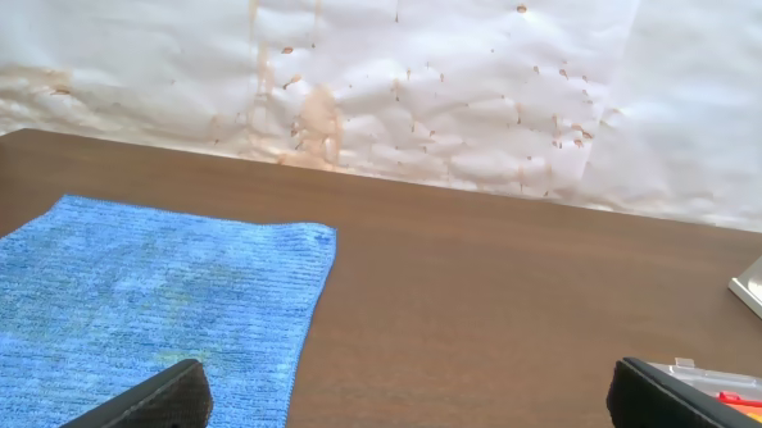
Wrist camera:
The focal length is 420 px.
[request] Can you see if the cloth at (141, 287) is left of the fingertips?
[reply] Yes
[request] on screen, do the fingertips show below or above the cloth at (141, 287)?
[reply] In the shot, the fingertips are below the cloth at (141, 287).
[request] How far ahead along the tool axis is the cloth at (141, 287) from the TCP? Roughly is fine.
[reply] The cloth at (141, 287) is 20 cm ahead.
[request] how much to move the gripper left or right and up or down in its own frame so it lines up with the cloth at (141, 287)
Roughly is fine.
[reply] Move the gripper 23 cm to the left and 12 cm down.
